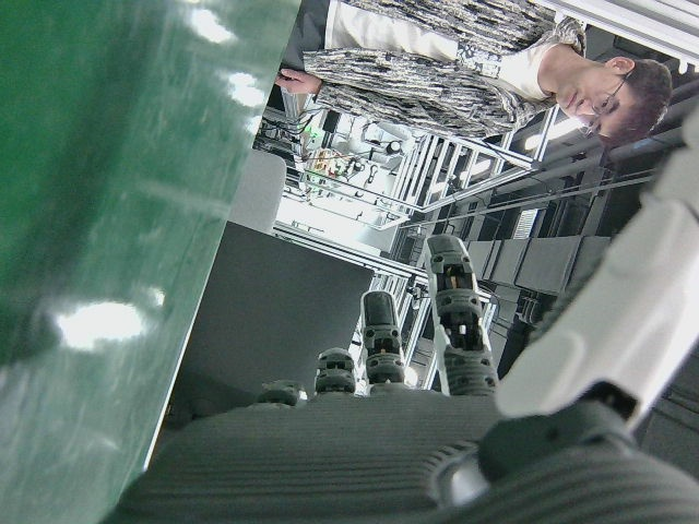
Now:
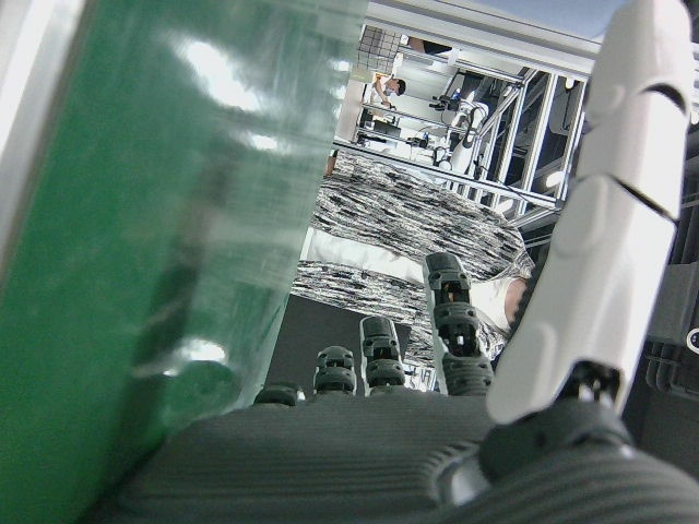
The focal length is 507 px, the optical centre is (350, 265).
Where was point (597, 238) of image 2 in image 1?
moved
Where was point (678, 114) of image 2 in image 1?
out of view
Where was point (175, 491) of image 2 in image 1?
on the gripper
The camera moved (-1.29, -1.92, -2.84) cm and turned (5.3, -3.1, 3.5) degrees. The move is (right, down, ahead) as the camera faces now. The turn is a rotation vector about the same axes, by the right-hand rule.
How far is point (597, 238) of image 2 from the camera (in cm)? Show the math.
Same point in image 1: it moved, so can't triangulate
Estimated depth ≈ 7.0 cm
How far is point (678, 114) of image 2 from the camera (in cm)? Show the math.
Same point in image 1: out of view, so can't triangulate
Estimated depth ≈ 7.5 cm
